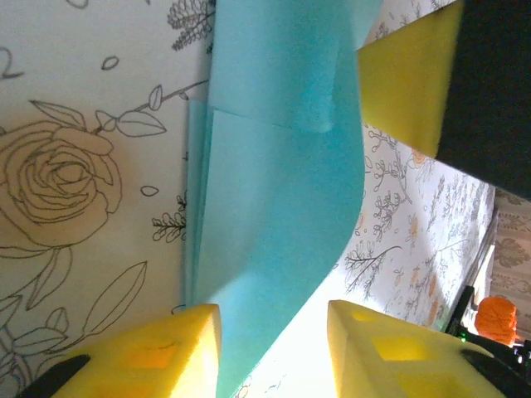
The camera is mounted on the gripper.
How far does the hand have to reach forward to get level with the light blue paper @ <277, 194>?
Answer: 20 mm
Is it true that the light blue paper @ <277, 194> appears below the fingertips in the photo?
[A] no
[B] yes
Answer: [A]
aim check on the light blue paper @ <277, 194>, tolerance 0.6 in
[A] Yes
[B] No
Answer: [B]
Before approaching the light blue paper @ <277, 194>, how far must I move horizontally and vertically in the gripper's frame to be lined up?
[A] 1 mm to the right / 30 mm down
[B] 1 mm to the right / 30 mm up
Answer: [B]
